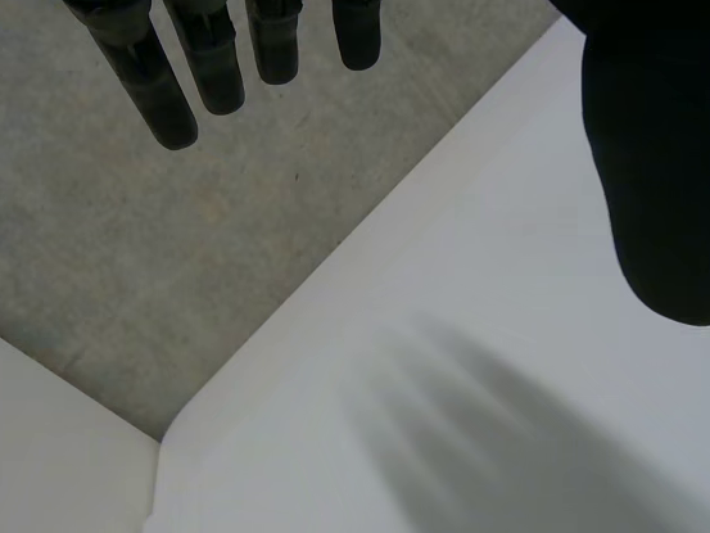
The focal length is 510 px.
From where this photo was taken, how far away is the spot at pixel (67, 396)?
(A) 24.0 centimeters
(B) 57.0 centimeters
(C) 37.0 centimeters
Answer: (B) 57.0 centimeters
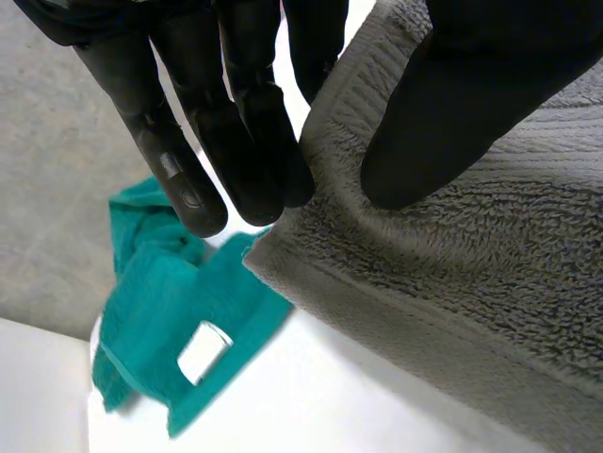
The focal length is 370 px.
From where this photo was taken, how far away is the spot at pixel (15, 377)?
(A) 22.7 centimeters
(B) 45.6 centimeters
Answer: (B) 45.6 centimeters
